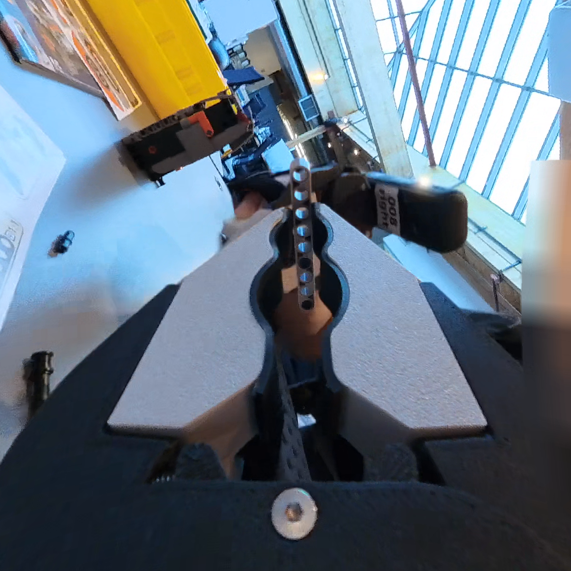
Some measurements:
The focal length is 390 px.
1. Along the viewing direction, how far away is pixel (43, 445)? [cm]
around 6.7 centimeters
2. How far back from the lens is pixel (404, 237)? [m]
around 0.290 meters
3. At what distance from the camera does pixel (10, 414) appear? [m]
around 0.141 meters
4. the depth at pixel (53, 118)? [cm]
around 25.0 centimeters
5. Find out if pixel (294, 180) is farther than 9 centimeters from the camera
yes
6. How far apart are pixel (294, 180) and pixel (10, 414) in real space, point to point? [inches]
around 4.9 inches
